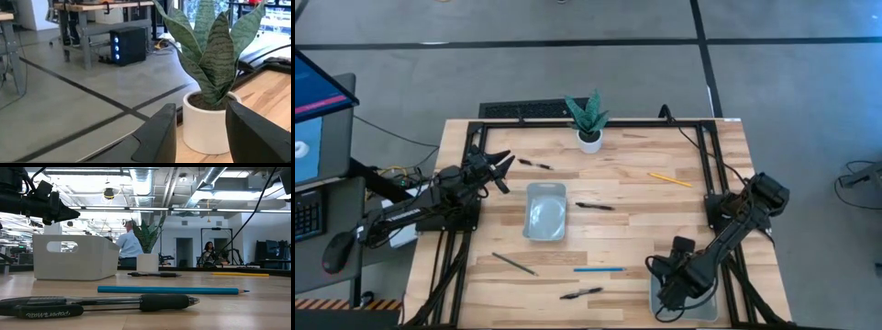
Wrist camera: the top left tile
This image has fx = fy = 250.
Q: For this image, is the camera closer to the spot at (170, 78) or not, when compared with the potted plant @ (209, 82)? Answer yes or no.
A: no
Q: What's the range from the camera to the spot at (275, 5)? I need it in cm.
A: About 385.0cm.
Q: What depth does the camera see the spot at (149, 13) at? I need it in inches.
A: 162.0in.
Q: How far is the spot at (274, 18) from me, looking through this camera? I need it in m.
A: The depth is 3.974m.
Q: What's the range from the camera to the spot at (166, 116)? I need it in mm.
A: About 90mm from the camera.
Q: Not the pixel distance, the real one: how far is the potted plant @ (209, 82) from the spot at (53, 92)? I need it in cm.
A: I'd say 275.5cm.
